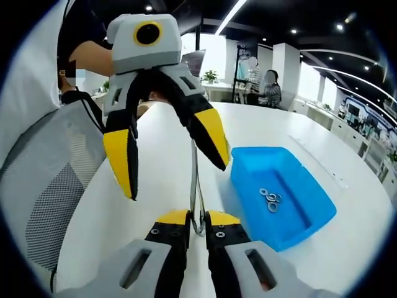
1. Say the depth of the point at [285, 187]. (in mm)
194 mm, roughly.
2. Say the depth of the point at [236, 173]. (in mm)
194 mm, roughly.
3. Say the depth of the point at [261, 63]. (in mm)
3395 mm, roughly.
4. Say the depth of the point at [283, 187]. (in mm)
195 mm, roughly.
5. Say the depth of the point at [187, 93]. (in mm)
108 mm, roughly.
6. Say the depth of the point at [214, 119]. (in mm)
99 mm, roughly.
